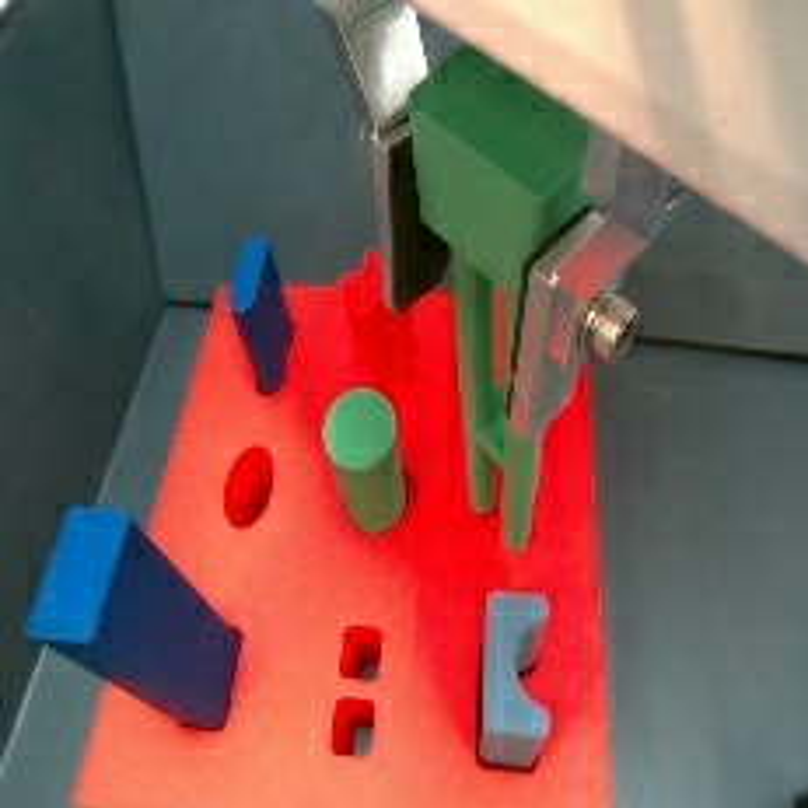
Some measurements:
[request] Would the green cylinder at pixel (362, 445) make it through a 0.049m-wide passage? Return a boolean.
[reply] True
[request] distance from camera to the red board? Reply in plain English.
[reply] 0.271m or so.
